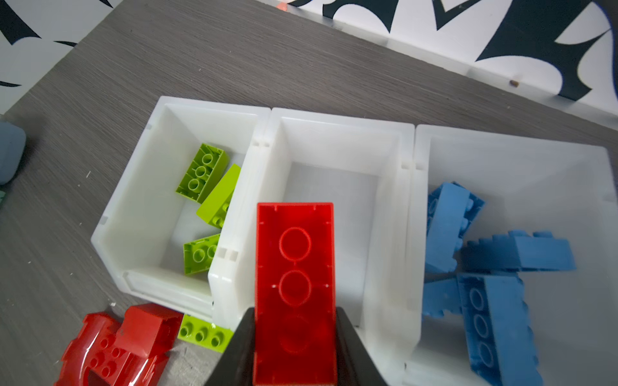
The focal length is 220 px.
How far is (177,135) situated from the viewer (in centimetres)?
23.4

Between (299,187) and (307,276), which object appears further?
(299,187)

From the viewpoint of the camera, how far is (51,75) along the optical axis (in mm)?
391

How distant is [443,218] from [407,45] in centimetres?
28.5

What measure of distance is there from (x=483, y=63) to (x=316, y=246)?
367 millimetres

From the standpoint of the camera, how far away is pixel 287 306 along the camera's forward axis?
8.2 cm

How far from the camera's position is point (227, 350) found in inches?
2.73

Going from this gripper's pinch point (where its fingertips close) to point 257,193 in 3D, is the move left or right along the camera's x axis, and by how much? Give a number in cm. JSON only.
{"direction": "left", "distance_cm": 2.9}

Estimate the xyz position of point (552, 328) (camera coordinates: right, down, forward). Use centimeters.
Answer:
(17.6, 8.6, 14.8)

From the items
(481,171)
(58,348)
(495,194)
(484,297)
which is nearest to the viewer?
(484,297)

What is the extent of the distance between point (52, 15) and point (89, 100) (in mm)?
228

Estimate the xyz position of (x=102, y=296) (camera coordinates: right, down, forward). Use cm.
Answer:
(-22.0, 10.9, 24.6)

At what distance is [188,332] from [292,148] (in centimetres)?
19.2

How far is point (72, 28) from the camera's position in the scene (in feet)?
1.45

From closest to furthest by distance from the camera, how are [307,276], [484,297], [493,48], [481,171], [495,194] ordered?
[307,276] < [484,297] < [481,171] < [495,194] < [493,48]

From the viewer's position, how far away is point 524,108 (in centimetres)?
24.9

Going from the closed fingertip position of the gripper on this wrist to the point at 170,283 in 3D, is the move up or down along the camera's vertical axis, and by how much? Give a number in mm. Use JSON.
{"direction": "down", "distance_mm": 25}

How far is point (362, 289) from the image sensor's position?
0.679ft

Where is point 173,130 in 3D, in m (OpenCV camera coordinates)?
(-0.129, -0.063, 0.227)

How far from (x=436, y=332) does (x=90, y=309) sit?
358 millimetres

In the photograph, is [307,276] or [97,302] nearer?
[307,276]

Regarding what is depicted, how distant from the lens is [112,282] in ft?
0.82

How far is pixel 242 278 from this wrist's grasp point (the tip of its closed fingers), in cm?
8.1

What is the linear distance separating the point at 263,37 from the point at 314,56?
0.10 meters

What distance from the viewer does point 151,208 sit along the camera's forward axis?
21.9 centimetres

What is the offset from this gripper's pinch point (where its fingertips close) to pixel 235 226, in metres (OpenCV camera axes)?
(-0.045, -0.028, 0.071)
